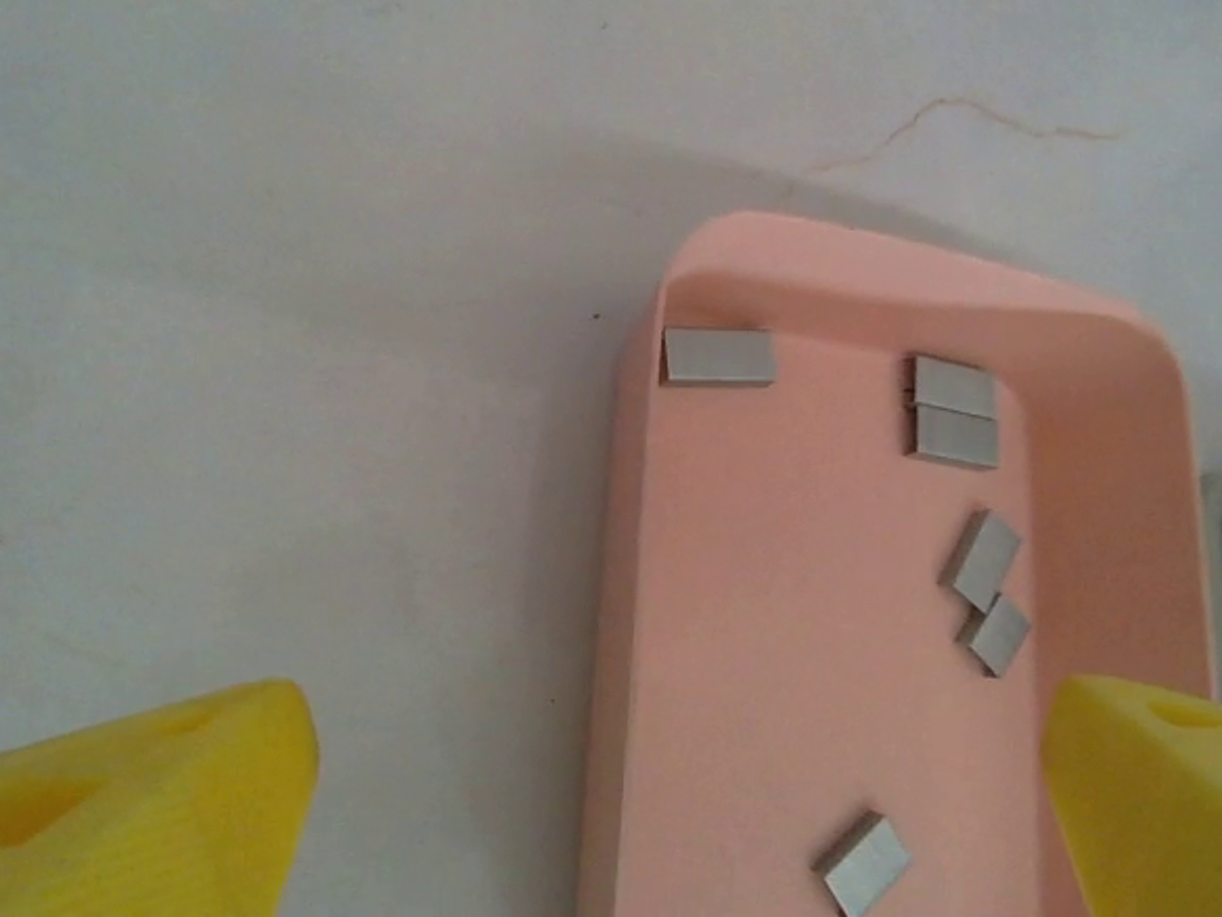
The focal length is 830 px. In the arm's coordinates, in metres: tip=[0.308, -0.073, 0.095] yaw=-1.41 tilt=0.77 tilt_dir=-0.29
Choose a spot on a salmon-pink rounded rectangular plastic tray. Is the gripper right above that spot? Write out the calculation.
Salmon-pink rounded rectangular plastic tray: at (785, 685)
Where the gripper would land: (523, 672)
Offset right in the picture ≈ 0.059 m
Offset up in the picture ≈ -0.005 m
Picture right, in the arm's axes = (cos(yaw), sin(yaw)) = (cos(-1.41), sin(-1.41)) = (0.160, -0.987)
Picture up, in the arm's axes = (-sin(yaw), cos(yaw)) = (0.987, 0.160)
Move = offset right × picture right + offset up × picture up = 0.059 × (0.160, -0.987) + (-0.005) × (0.987, 0.160) = (0.005, -0.059) m
Goal = tip + move = (0.308, -0.073) + (0.005, -0.059) = (0.313, -0.132) m
Distance to move = √(0.005² + (-0.059)²) = 0.059 m
Lined up (within 0.02 m)? 0.059 ≥ 0.02, so no
